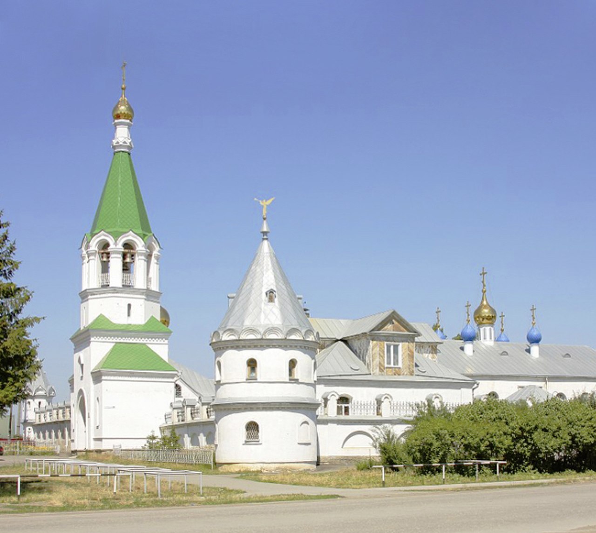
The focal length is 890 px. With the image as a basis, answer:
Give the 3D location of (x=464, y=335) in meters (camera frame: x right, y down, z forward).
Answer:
(10.55, 4.36, 56.41)

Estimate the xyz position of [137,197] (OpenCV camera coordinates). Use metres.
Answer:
(-9.17, -3.97, 51.03)

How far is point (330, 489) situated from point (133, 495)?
5086 millimetres

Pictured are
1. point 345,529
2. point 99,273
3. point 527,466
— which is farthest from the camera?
point 99,273

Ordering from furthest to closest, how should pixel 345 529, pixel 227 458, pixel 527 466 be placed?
1. pixel 227 458
2. pixel 527 466
3. pixel 345 529

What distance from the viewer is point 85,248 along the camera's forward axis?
1973 inches

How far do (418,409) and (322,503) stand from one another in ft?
37.9

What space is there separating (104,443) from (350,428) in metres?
14.3

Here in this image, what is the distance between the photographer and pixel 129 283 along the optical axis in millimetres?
50250

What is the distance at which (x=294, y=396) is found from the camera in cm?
3195

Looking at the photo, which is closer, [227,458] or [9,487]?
[9,487]

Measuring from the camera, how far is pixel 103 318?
49094 mm

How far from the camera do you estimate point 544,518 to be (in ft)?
50.7

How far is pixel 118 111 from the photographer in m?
51.9

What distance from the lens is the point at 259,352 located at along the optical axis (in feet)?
104

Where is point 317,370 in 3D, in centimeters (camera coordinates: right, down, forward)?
(89, 479, 4100)

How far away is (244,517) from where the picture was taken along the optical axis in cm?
1598

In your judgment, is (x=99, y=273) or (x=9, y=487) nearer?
(x=9, y=487)

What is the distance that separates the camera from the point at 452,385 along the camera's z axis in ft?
141

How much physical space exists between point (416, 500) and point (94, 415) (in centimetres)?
3181

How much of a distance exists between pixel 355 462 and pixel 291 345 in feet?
25.0

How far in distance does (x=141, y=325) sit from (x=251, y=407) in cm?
1963

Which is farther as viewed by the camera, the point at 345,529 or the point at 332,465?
the point at 332,465
